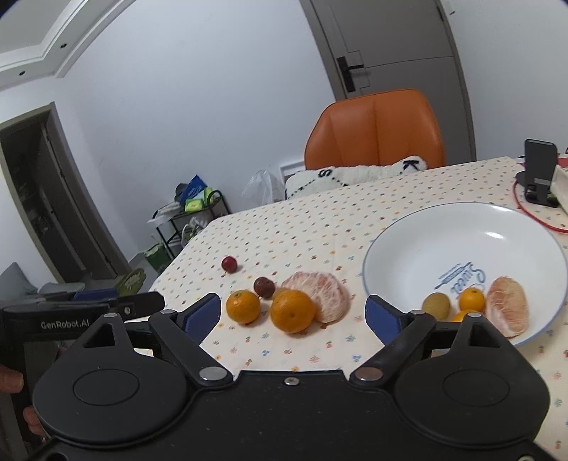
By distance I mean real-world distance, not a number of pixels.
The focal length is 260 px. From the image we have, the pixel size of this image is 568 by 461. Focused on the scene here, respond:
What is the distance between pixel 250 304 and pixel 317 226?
0.20m

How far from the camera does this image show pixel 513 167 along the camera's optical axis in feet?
1.21

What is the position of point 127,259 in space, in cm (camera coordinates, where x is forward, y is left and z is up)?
(248.5, 178.9, -27.1)

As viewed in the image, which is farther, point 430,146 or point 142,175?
point 142,175

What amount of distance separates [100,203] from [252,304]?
8.976 ft

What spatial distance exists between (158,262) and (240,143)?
1.19 meters

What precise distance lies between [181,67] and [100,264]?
2.27 m

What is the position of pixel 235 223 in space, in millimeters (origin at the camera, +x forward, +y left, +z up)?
(562, 121, 24)

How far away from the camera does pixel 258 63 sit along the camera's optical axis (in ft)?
4.79

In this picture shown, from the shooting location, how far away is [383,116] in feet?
2.42

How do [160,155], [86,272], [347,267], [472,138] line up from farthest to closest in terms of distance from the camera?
1. [86,272]
2. [160,155]
3. [472,138]
4. [347,267]

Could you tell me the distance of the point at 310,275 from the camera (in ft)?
0.96

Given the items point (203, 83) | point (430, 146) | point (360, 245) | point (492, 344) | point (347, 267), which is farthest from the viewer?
point (203, 83)

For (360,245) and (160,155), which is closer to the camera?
(360,245)

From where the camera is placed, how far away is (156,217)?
1967 mm

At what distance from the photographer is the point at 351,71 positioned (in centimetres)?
138.0

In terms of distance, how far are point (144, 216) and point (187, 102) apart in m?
1.21

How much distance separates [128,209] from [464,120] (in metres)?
2.97

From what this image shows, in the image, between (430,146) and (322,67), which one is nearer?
(430,146)

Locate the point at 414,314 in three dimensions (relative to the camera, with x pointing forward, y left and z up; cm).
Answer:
(9.0, -4.7, -3.1)

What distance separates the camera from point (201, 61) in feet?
4.89

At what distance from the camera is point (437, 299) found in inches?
7.47

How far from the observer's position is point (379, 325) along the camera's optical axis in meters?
0.11
